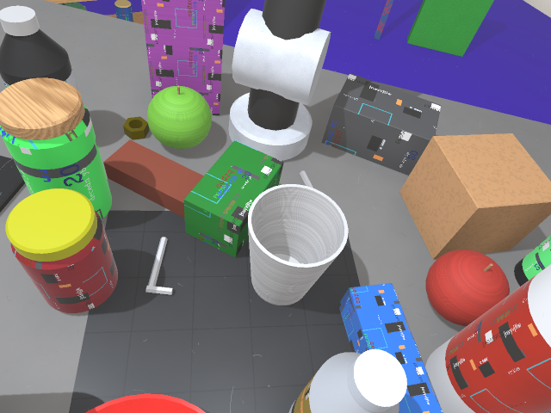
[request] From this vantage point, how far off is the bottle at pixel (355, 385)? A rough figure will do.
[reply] 22 centimetres
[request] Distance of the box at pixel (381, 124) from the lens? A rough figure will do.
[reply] 49 centimetres
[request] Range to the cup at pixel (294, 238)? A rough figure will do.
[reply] 40 centimetres
